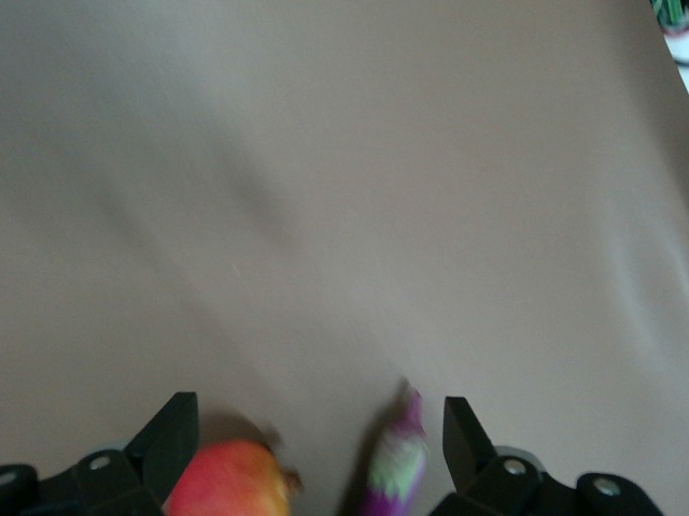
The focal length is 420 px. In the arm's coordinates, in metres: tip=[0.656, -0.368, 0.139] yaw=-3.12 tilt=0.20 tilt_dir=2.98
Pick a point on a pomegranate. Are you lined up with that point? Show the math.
Pomegranate: pixel (231, 481)
Spot straight below the gripper: (296, 325)
Error right in the picture: about -0.046 m
Error up in the picture: about -0.081 m
Picture right, in the arm's axes = (cos(yaw), sin(yaw)) = (cos(-3.12), sin(-3.12)) = (-1.000, -0.022)
Picture up, in the arm's axes = (-sin(yaw), cos(yaw)) = (0.022, -1.000)
Move = error right * picture right + error up * picture up = -0.046 * (-1.000, -0.022) + (-0.081) * (0.022, -1.000) = (0.044, 0.082) m
Target = tip + move = (0.656, -0.368) + (0.044, 0.082) = (0.700, -0.286) m
Distance to move = sqrt(0.044^2 + 0.082^2) = 0.093 m
Lined up (within 0.02 m)? 0.093 >= 0.02, so no
